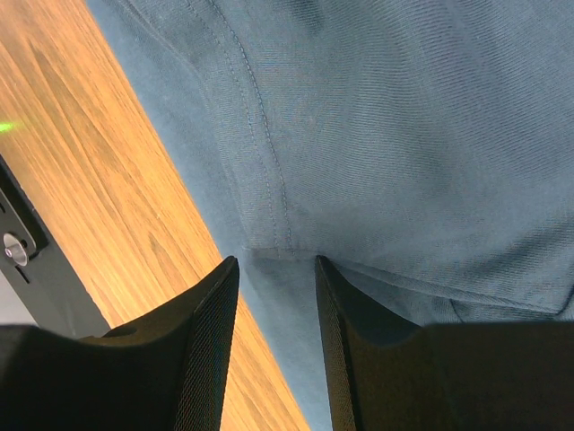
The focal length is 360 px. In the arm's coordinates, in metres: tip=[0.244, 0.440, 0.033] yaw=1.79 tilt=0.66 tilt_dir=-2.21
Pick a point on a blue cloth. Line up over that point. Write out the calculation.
Blue cloth: at (389, 138)
Spot straight below the gripper: (281, 259)
Offset right in the image ≈ 0.043 m
Offset up in the image ≈ 0.055 m
Image right, in the arm's axes = (cos(yaw), sin(yaw)) = (cos(1.79), sin(1.79)) = (-0.217, 0.976)
Image up, in the arm's axes = (-sin(yaw), cos(yaw)) = (-0.976, -0.217)
Move = offset right · image right + offset up · image up = 0.043 · (-0.217, 0.976) + 0.055 · (-0.976, -0.217) = (-0.063, 0.030) m
Target = tip + move = (0.244, 0.440) + (-0.063, 0.030) = (0.181, 0.470) m
Distance to move = √((-0.063)² + 0.030²) = 0.070 m
Lined up before the move (within 0.02 m)? 0.070 ≥ 0.02, so no
